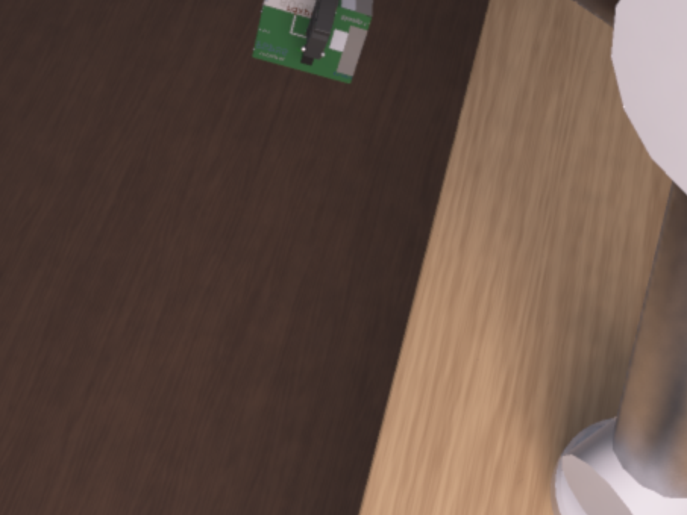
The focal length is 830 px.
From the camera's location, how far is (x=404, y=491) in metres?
0.696

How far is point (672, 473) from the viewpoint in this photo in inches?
19.58

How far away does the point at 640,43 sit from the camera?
0.915 feet

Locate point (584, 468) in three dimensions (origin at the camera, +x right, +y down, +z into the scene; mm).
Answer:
(170, 149, 562)

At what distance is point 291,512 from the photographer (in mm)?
1455

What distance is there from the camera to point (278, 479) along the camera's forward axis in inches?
58.47

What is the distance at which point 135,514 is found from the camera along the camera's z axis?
4.844ft

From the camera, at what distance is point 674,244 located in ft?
1.162

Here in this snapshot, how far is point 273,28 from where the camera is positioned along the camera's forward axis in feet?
2.369

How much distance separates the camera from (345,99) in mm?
1871
